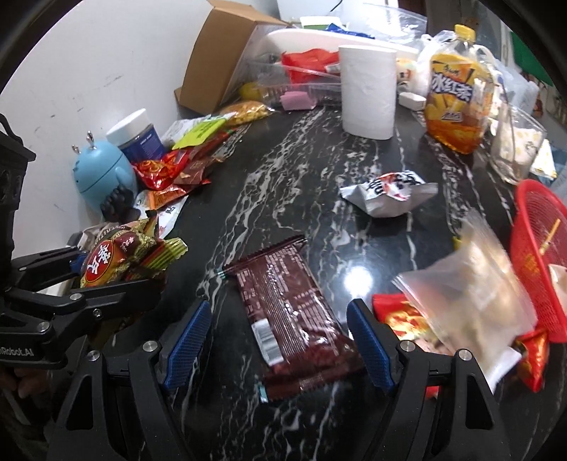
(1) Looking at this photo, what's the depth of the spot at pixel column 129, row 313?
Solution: Depth: 9.0 centimetres.
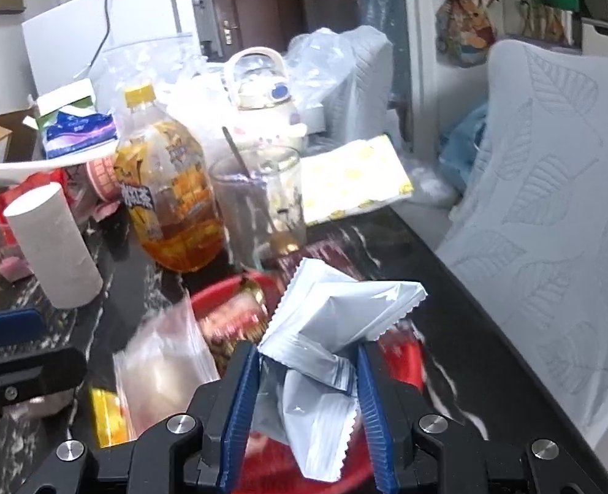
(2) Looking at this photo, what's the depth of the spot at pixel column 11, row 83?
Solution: Depth: 78.0 centimetres.
